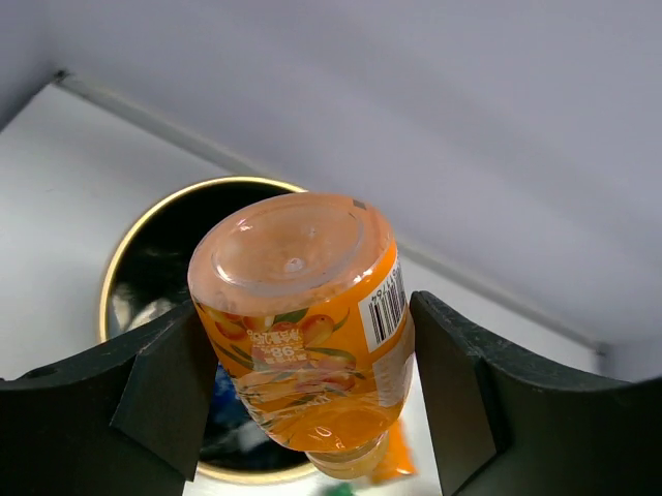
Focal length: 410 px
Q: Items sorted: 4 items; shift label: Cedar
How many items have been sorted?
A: 4 items have been sorted.
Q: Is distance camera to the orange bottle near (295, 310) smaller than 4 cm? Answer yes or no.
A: no
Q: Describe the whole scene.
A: Two black gripper jaws hold an orange bottle with fruit pictures and a barcode on its label. Behind it is a round, dark container with a gold-coloured rim and some items inside. The container is on a white surface next to a pale wall.
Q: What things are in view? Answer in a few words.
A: Bottle, gripper jaws, round dark container, white surface.
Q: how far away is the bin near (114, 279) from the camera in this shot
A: 25.0 cm
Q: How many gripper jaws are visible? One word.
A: Two
